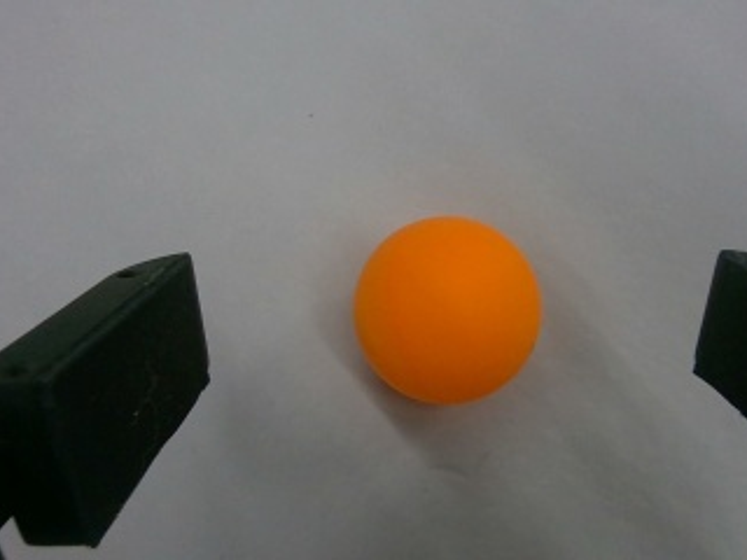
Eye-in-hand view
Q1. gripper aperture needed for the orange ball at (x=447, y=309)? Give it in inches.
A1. Close to 1.5 in.

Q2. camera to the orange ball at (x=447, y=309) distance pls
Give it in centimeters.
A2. I'd estimate 9.7 cm.

